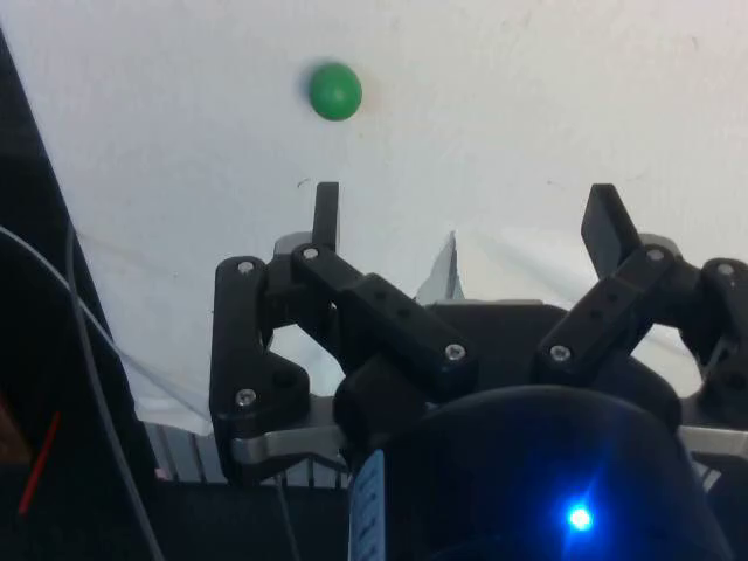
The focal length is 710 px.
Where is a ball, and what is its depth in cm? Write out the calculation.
Pixel: (337, 91)
Endpoints: (309, 101), (359, 78)
Apparent size = √((359 - 309)² + (101 - 78)²) = 55 px
True size ≈ 4.2 cm
Distance from the camera = focal length × true size / apparent size = 710 × 4.2 / 55 = 54.2 cm
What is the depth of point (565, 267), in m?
0.72
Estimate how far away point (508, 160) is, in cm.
63.0
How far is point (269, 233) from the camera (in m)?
0.70
